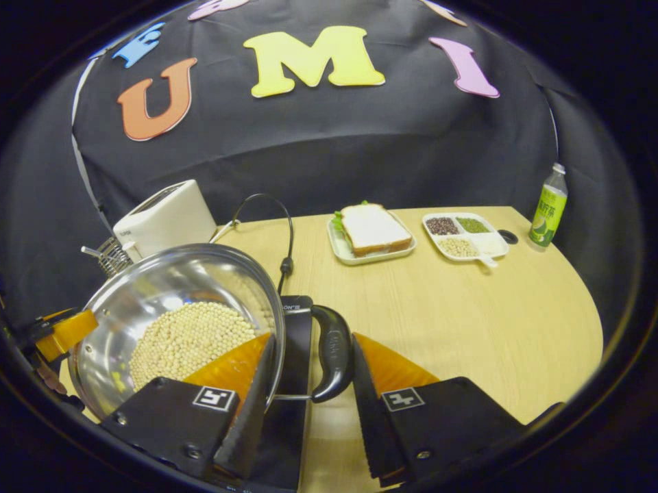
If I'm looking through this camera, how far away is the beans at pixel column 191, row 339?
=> 17.3 cm
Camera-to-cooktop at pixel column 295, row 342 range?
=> 18.9 cm
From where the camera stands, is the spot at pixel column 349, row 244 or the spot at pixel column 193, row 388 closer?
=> The spot at pixel column 193, row 388
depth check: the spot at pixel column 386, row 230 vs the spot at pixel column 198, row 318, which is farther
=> The spot at pixel column 386, row 230
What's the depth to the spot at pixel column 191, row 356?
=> 15.6 cm
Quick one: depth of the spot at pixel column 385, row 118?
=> 47.2 cm
